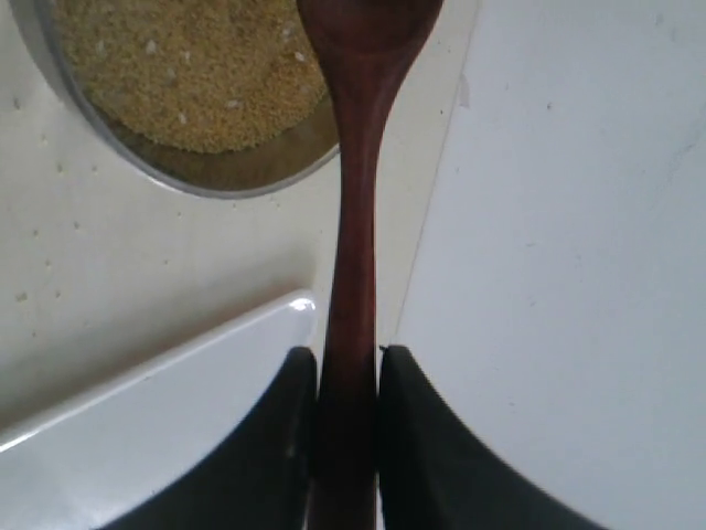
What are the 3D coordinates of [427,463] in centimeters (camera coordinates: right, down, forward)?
(1.0, 3.0, 7.4)

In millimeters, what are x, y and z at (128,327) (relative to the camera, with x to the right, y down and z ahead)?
(-104, 40, 256)

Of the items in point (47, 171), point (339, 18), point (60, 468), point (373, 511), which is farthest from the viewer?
point (60, 468)

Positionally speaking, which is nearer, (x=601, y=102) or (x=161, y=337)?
(x=161, y=337)

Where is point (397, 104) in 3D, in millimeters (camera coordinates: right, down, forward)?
(29, -86, 341)

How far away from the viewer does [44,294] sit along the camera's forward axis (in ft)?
0.700

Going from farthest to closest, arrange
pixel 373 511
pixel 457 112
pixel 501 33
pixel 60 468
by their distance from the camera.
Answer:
pixel 457 112 > pixel 501 33 > pixel 60 468 > pixel 373 511

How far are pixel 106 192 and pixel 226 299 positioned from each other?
0.350 ft

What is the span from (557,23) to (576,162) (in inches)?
3.41

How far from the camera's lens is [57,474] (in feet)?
0.870

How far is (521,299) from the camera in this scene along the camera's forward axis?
421 mm

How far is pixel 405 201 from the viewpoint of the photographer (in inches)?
16.21

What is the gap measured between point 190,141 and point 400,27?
0.083m

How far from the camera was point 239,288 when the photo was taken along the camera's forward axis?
307 millimetres

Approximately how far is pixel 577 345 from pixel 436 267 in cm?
12.6

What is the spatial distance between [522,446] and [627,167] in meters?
0.261

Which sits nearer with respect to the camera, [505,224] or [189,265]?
[189,265]

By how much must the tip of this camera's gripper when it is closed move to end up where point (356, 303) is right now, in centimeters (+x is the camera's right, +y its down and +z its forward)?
(0.2, -2.0, -1.5)

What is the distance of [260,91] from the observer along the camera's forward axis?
19.2 centimetres

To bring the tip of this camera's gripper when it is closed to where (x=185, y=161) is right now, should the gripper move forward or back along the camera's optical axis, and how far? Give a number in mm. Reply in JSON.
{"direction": "forward", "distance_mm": 51}

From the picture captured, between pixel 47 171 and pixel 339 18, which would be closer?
pixel 339 18

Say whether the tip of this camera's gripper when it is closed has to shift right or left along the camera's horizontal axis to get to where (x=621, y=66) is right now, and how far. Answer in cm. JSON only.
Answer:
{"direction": "right", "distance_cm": 15.8}

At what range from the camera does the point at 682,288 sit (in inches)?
13.31

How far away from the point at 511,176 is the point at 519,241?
5.0 centimetres

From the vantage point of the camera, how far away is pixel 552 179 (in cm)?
37.1

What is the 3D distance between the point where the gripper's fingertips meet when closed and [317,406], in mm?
23

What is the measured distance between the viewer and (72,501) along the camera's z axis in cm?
28.3
